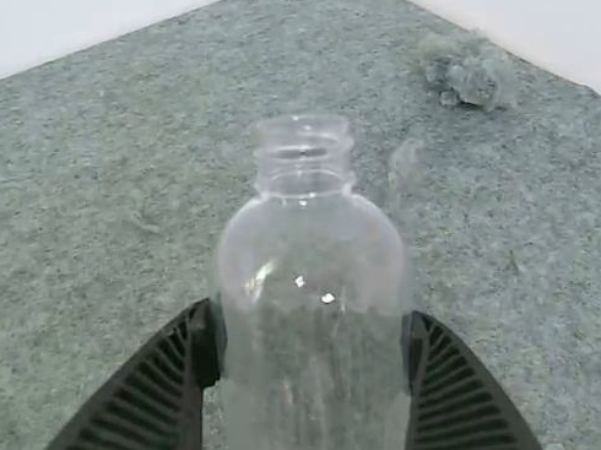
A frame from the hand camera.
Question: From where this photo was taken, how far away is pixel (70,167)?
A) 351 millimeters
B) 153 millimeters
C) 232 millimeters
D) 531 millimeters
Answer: A) 351 millimeters

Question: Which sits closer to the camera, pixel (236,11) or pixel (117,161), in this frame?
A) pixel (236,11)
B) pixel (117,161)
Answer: B) pixel (117,161)

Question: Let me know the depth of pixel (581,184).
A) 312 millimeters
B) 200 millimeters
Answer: A) 312 millimeters

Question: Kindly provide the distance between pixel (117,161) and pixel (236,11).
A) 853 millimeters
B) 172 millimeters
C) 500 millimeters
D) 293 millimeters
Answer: B) 172 millimeters

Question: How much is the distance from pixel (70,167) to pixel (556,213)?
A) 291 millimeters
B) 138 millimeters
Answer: A) 291 millimeters

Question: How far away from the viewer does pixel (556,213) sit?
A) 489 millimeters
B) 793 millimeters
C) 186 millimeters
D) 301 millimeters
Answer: D) 301 millimeters

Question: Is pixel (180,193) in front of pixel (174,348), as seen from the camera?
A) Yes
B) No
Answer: B) No

